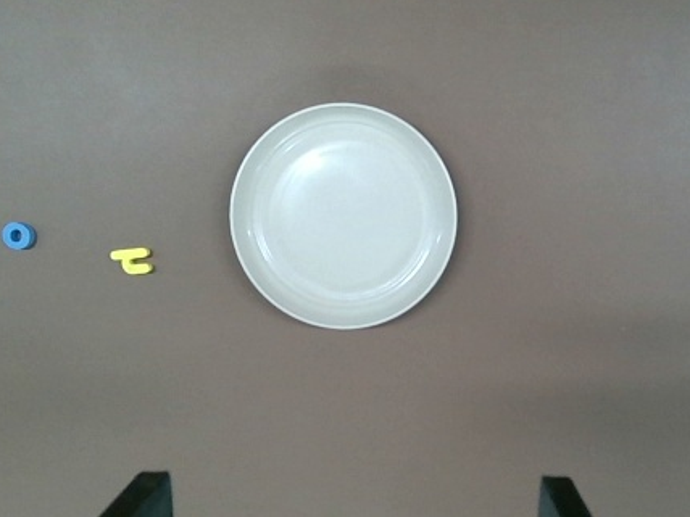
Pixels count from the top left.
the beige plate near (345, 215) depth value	568mm.
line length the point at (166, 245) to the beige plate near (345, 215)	168mm.
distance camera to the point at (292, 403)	602mm.
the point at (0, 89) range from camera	583mm.
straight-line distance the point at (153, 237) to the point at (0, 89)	186mm.
